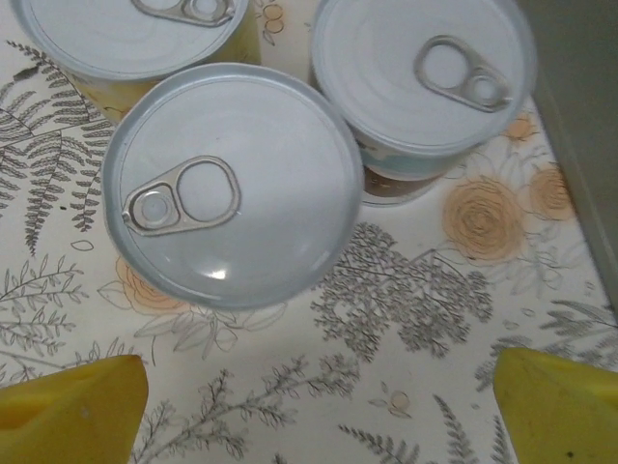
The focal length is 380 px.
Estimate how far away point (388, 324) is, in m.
0.165
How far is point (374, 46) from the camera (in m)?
0.122
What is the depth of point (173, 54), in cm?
11.7
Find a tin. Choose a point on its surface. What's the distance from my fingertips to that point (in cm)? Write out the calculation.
Where the fingertips would meet: pixel (319, 370), depth: about 9.4 cm
Tin: pixel (233, 198), depth: about 10.8 cm
Forward = object depth - fingertip depth = 10.8 - 9.4 = 1.4 cm
Right of the fingertips: about -2.5 cm
Down from the fingertips: about -4.4 cm
Straight-line distance = sqrt(forward^2 + right^2 + down^2) = sqrt(1.4^2 + (-2.5)^2 + (-4.4)^2) = 5.3 cm
